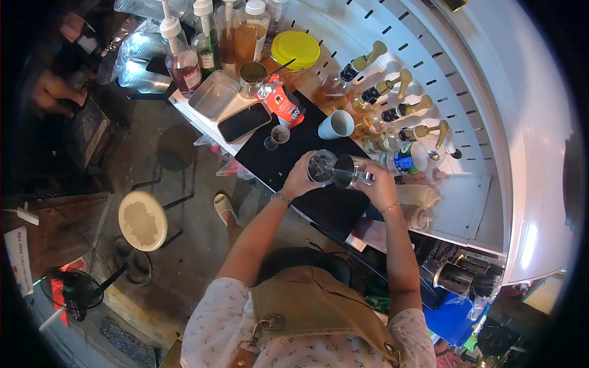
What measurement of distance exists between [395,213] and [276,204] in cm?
26.4

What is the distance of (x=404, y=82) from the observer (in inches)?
10.85

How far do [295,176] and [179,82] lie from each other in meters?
0.431

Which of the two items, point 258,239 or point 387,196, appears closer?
point 387,196

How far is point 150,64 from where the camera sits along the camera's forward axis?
27.8 cm

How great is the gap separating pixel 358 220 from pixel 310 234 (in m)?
0.776

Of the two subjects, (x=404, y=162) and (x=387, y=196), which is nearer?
(x=387, y=196)

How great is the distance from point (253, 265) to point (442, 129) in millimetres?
488

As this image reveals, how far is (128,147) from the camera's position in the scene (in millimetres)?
995

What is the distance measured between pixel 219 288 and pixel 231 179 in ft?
3.496

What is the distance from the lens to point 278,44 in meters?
0.374

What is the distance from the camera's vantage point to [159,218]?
701 millimetres

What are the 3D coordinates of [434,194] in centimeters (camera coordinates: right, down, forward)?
(40.9, 3.6, 41.9)

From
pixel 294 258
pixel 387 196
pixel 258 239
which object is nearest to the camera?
pixel 387 196

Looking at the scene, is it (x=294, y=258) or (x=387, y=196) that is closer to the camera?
(x=387, y=196)

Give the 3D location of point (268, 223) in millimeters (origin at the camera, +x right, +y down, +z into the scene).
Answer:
(-45, 90, 407)

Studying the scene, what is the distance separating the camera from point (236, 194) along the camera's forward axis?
1.227m

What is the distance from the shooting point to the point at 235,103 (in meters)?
0.518

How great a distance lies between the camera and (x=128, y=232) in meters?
0.650

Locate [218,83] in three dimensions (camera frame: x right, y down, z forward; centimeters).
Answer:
(-20.8, -28.7, 47.3)

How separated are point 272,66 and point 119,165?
1327 millimetres

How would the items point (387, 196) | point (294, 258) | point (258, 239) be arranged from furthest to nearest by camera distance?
point (294, 258) → point (258, 239) → point (387, 196)

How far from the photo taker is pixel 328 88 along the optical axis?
0.470 meters
